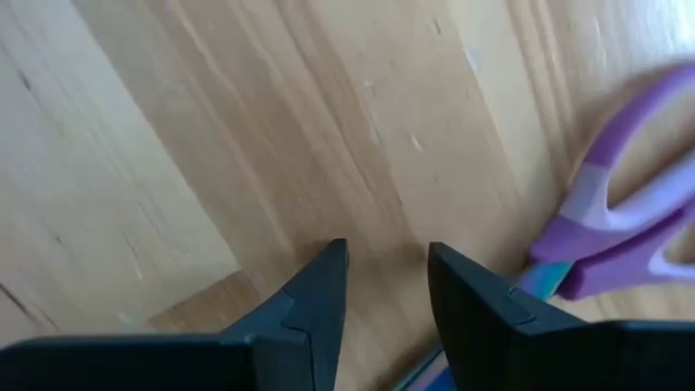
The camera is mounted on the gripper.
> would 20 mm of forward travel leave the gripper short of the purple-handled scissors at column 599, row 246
No
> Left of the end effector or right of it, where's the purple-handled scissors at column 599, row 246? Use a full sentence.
With the gripper as reference, the purple-handled scissors at column 599, row 246 sits to the right.
